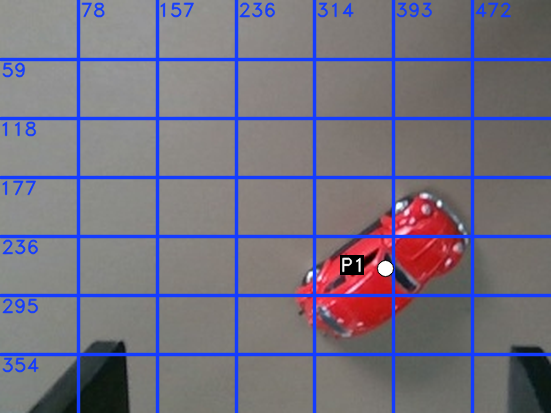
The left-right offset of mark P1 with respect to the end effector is 2.2 cm right.
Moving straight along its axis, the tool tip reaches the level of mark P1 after 17.6 cm.
